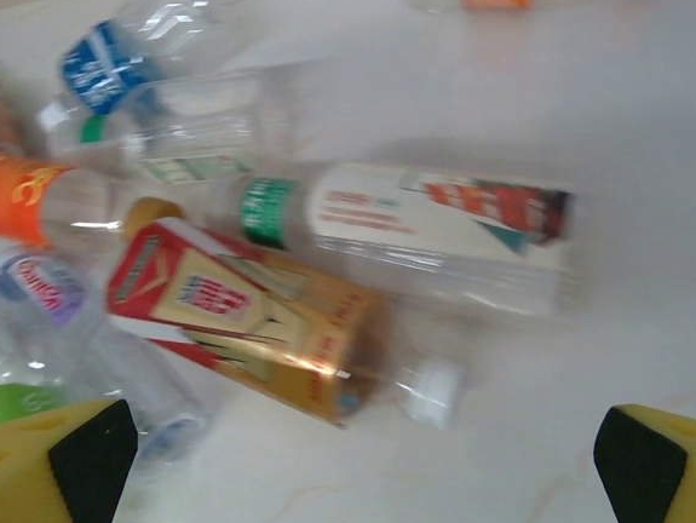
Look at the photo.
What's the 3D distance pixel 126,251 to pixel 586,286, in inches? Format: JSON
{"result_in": 9.4}
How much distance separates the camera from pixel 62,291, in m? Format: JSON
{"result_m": 0.273}
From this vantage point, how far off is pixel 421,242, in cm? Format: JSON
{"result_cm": 20.7}
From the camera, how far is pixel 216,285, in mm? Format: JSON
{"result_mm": 227}
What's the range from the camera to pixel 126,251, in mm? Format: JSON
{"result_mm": 249}
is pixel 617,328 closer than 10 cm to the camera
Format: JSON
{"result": false}
